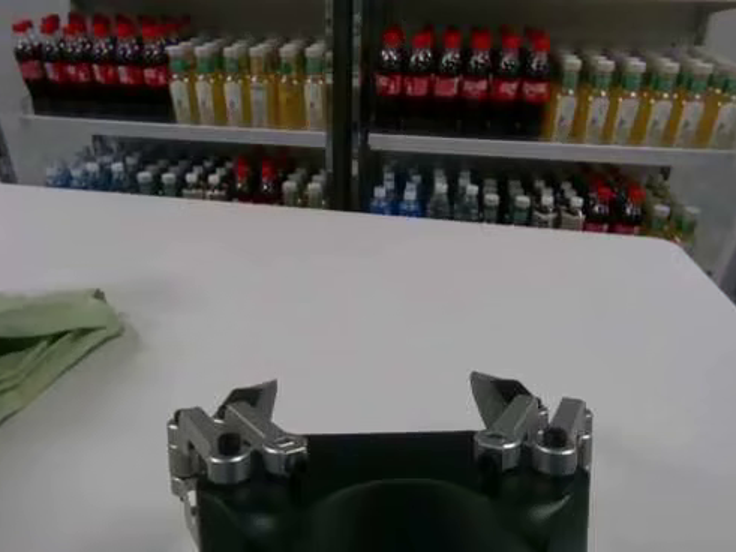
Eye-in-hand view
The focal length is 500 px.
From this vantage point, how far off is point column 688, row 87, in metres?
1.155 metres
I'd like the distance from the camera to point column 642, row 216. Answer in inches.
50.5 inches
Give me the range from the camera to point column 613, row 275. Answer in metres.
0.514 metres
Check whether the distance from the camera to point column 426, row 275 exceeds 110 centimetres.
No
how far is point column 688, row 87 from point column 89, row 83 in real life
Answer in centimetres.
150.4 centimetres
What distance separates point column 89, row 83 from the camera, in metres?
1.323 metres
